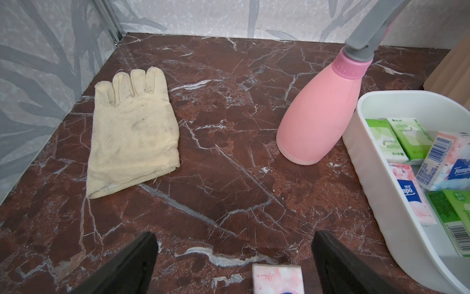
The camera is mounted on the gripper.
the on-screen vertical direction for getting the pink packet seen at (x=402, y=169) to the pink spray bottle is up
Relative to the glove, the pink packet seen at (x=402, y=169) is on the right in the image.
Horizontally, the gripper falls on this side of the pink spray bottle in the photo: left
